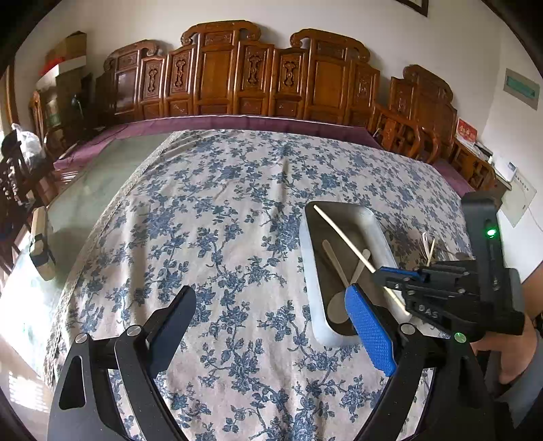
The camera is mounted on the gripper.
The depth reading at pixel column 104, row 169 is 46cm.
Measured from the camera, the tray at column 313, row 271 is 24cm away.
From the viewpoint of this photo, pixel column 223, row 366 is 19cm away.
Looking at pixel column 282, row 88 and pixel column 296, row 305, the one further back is pixel column 282, row 88.
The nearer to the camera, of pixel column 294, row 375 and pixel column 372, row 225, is pixel column 294, row 375.
